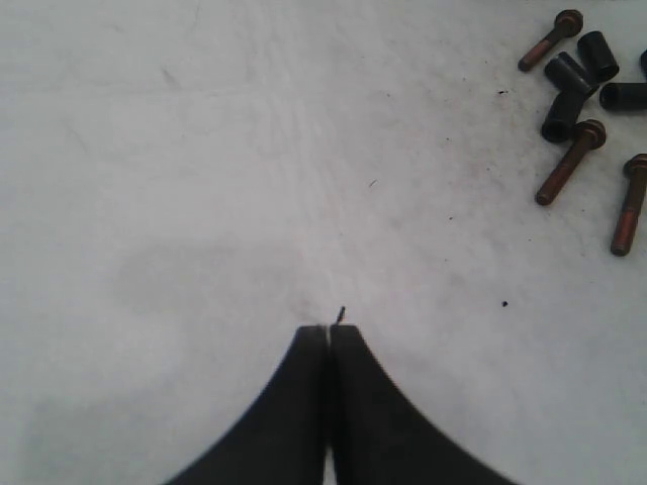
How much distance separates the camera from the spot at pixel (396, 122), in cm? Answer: 29.0
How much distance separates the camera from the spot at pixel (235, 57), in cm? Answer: 28.8
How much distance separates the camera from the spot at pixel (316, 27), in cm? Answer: 31.6
